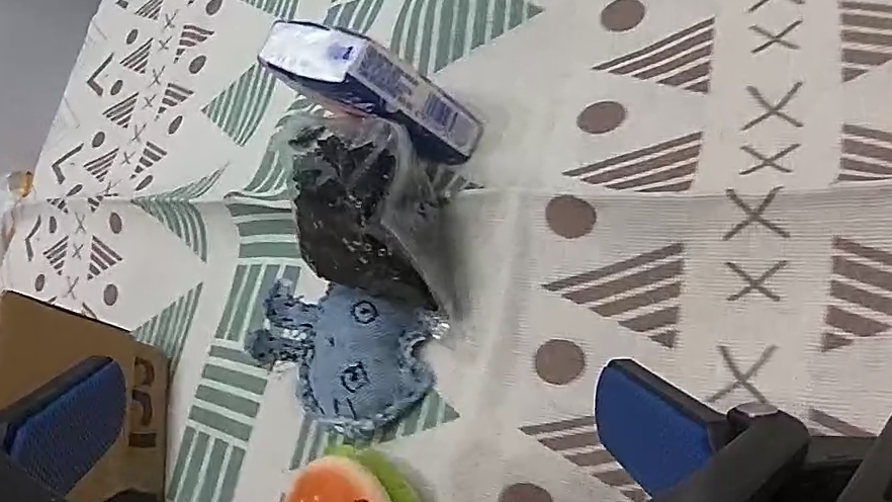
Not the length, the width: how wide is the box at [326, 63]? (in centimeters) Width-wise, the box at [326, 63] comes in at 2 centimeters.
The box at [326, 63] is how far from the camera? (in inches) Relative to the camera, the box at [326, 63] sits at a depth of 9 inches.
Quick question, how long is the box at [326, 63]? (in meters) A ruler laid along the box at [326, 63] would read about 0.08 meters.
